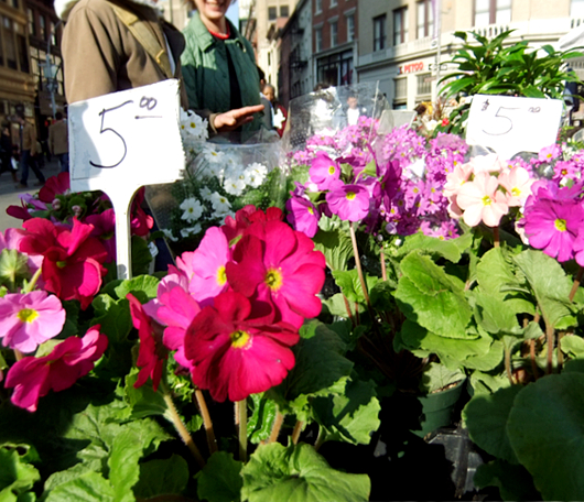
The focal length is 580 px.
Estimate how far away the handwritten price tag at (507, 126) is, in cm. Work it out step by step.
Endpoints: (466, 124), (558, 131)
Real size: about 13.5 cm
Size in pixels = sqrt((558 - 466)^2 + (131 - 124)^2) = 92 px
Depth = focal length * real size / size in pixels = 580 * 13.5 / 92 = 85.1 cm
